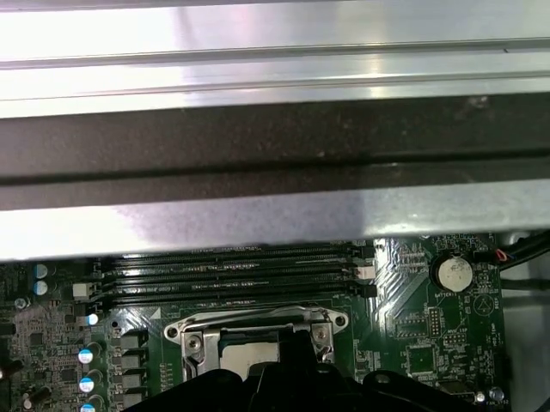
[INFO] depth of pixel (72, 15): 207 millimetres
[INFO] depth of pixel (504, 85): 215 millimetres
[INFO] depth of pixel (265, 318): 188 millimetres
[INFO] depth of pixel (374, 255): 177 millimetres
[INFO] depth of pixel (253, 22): 210 millimetres
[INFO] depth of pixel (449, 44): 213 millimetres
